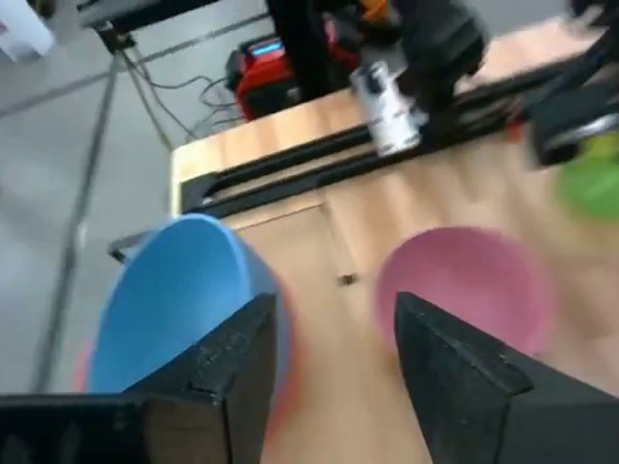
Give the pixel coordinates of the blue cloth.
This photo doesn't show any blue cloth.
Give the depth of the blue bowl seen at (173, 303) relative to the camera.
Roughly 28.9 cm.
